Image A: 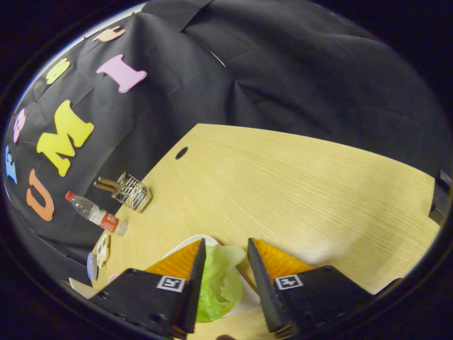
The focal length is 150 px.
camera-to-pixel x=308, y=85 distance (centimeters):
42.0
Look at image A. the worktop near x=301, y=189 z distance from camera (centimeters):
16.0
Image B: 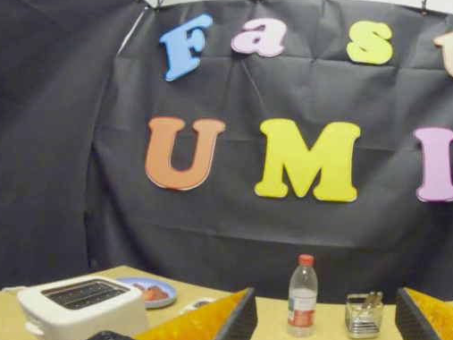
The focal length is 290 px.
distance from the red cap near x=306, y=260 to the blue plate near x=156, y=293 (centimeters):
46.9
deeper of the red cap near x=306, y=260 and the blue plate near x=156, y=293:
blue plate
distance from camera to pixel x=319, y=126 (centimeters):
96.1
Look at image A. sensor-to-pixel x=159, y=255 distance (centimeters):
21.4
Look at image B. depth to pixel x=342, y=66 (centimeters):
97.1
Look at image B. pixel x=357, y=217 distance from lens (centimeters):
87.0
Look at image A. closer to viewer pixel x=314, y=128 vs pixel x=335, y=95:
pixel x=335, y=95
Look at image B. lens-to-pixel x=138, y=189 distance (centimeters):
109.3
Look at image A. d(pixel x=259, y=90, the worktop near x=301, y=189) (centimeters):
68.2
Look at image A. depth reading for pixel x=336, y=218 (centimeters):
11.2
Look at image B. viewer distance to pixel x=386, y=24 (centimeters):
93.9
